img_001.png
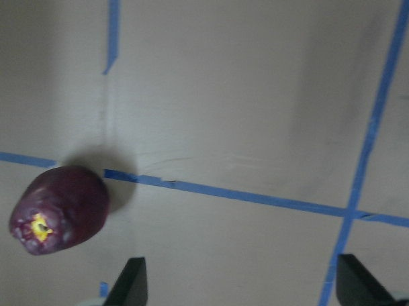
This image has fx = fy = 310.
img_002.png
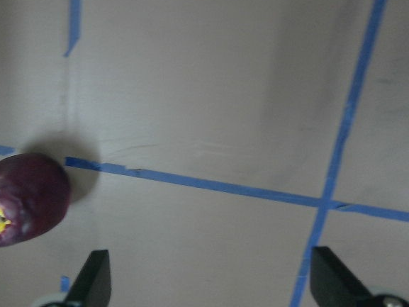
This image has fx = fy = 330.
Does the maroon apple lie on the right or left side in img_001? left
